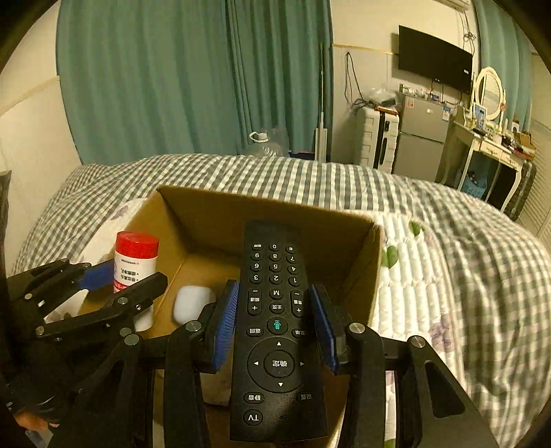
How much farther away does the surface at (420, 101) sit than the black remote control located at (277, 345)? 93.7 cm
What's the distance to the white case located at (193, 303) from the camera position? 21.3 cm
Let me check the distance from the surface at (307, 182) to the white case located at (193, 303). 26.3 cm
What's the as-the-crow-flies distance from the black remote control located at (277, 345) to the surface at (280, 297)? 2.8 cm
